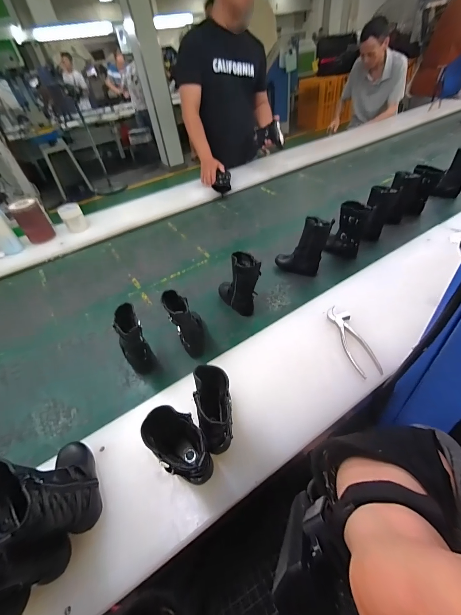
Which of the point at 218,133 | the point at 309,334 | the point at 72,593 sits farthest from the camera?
the point at 218,133

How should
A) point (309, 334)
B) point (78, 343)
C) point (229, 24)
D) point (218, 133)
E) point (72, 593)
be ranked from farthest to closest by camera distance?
point (218, 133), point (229, 24), point (78, 343), point (309, 334), point (72, 593)

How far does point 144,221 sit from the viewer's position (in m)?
1.346

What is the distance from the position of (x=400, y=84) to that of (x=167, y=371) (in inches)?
108.08

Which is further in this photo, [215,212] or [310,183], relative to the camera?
[310,183]

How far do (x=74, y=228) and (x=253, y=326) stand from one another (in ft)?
3.182

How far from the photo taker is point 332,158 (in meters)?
1.601

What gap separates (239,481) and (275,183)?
4.598ft

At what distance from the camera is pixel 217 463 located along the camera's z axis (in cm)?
44.4

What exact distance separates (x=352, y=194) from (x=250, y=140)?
2.626 ft

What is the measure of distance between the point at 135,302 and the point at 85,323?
0.154 meters

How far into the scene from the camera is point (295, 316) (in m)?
0.699

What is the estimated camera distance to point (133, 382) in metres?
0.645

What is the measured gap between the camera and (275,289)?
82.7 centimetres

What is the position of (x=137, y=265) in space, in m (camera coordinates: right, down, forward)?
(-0.359, -0.163, 1.051)

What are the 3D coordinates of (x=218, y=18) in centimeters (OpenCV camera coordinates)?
(-5.7, -134.7, 126.8)

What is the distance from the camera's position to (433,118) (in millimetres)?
2011

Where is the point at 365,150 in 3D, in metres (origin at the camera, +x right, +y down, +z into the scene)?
(0.801, -0.932, 1.610)

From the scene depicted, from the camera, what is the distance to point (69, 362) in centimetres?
72.7

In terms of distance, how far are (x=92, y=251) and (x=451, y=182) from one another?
149.8 cm

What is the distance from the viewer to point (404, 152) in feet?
5.469

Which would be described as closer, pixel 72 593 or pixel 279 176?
pixel 72 593

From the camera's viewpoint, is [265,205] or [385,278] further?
[265,205]
